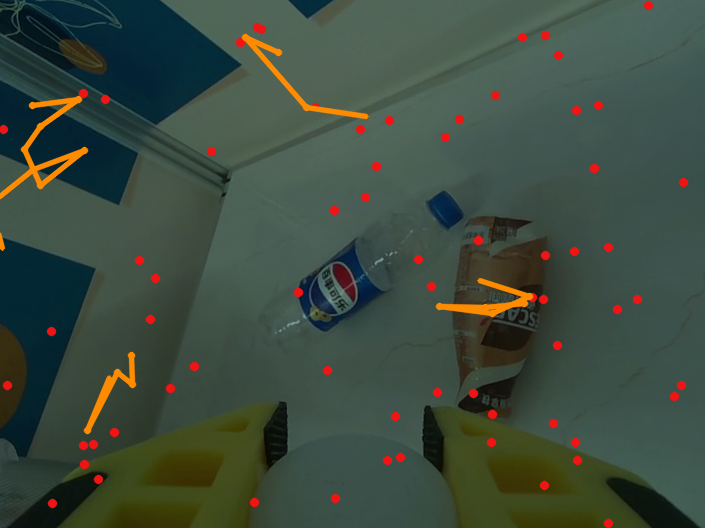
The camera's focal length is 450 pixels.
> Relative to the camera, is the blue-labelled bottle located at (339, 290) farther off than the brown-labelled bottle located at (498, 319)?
yes
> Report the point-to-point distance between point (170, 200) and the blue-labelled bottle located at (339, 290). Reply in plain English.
~0.49 m
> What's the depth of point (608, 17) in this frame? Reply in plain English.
0.38 m.
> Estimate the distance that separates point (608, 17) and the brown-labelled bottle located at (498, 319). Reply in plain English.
About 0.29 m, straight-line.
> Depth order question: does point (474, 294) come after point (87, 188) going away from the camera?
no
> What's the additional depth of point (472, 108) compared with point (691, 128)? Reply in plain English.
Estimated 0.14 m.
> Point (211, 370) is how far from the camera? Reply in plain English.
I'd say 0.59 m.
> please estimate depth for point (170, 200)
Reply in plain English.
I'd estimate 0.77 m.
